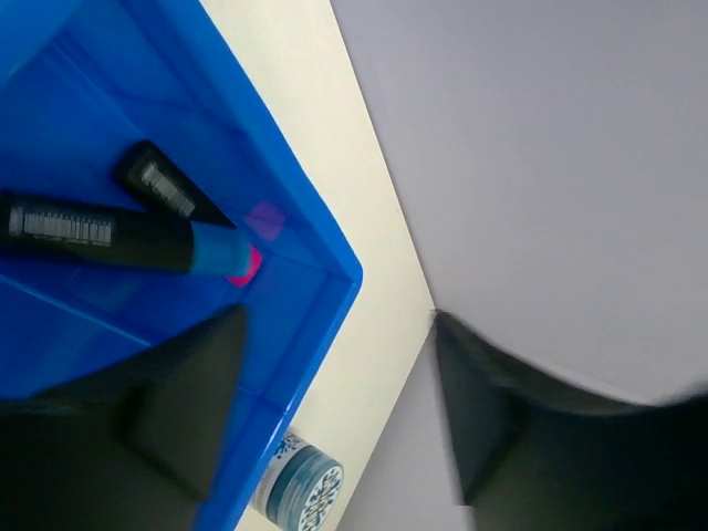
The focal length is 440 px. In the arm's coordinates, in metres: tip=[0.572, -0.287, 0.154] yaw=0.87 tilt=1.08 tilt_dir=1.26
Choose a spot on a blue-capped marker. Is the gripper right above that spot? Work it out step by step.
Blue-capped marker: pixel (111, 232)
Where the gripper would land: (148, 248)
Offset right in the image ≈ -0.013 m
Offset up in the image ≈ 0.012 m
Image right, in the arm's axes = (cos(yaw), sin(yaw)) = (cos(0.87), sin(0.87)) = (0.645, 0.764)
Image up, in the arm's axes = (-sin(yaw), cos(yaw)) = (-0.764, 0.645)
Move = offset right * image right + offset up * image up = -0.013 * (0.645, 0.764) + 0.012 * (-0.764, 0.645) = (-0.018, -0.002) m
New position = tip + move = (0.572, -0.287) + (-0.018, -0.002) = (0.554, -0.289) m
Length of the move = sqrt((-0.018)^2 + (-0.002)^2) = 0.018 m
Lined up (within 0.02 m)? 0.018 < 0.02, so yes
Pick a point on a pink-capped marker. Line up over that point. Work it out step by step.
Pink-capped marker: pixel (172, 188)
Where the gripper would land: (148, 248)
Offset right in the image ≈ 0.028 m
Offset up in the image ≈ 0.017 m
Image right, in the arm's axes = (cos(yaw), sin(yaw)) = (cos(0.87), sin(0.87)) = (0.645, 0.764)
Image up, in the arm's axes = (-sin(yaw), cos(yaw)) = (-0.764, 0.645)
Move = offset right * image right + offset up * image up = 0.028 * (0.645, 0.764) + 0.017 * (-0.764, 0.645) = (0.005, 0.032) m
New position = tip + move = (0.572, -0.287) + (0.005, 0.032) = (0.577, -0.255) m
Length of the move = sqrt(0.005^2 + 0.032^2) = 0.032 m
Already lined up (within 0.02 m)? 0.032 >= 0.02, so no
